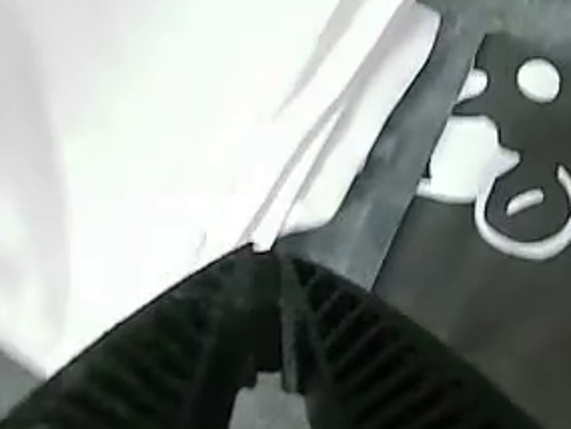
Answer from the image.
Give me the depth of the spot at pixel x=435, y=325. [millimetres]
Answer: 244 millimetres
What's the 3D distance the spot at pixel x=521, y=203 to the spot at pixel x=85, y=195 in millimetres?
Answer: 112 millimetres
How far do you reckon the spot at pixel x=257, y=195 is from the spot at pixel x=177, y=341 in millimetres?
Answer: 113 millimetres
Check whether the spot at pixel x=85, y=195 lies at a greater depth than the spot at pixel x=177, y=341. Write 1 for yes and 0 for no.
Answer: 1
what depth is the spot at pixel x=521, y=203 at
[millimetres]
Answer: 237 millimetres
Estimate how far from the lens the spot at pixel x=173, y=23 is. [millimetres]
Answer: 221 millimetres
